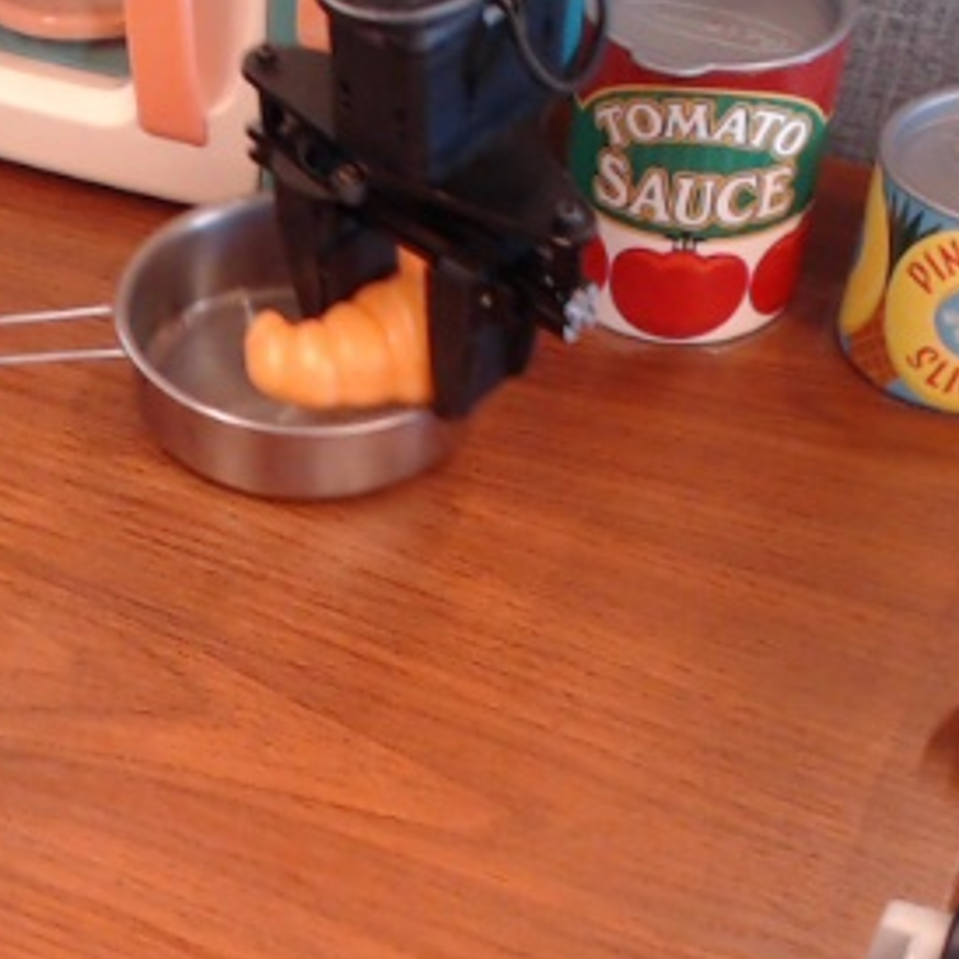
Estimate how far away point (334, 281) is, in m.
0.518
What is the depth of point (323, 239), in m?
0.505
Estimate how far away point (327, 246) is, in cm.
50.8
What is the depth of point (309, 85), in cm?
48.3
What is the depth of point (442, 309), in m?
0.477
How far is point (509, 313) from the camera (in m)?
0.474
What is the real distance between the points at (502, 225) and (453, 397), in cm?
4.8
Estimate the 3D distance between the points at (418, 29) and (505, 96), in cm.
4.3
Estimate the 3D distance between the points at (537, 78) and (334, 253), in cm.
6.8
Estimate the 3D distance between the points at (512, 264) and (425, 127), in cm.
3.6
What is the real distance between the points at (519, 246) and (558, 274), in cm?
1.1
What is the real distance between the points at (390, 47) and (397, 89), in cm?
1.0
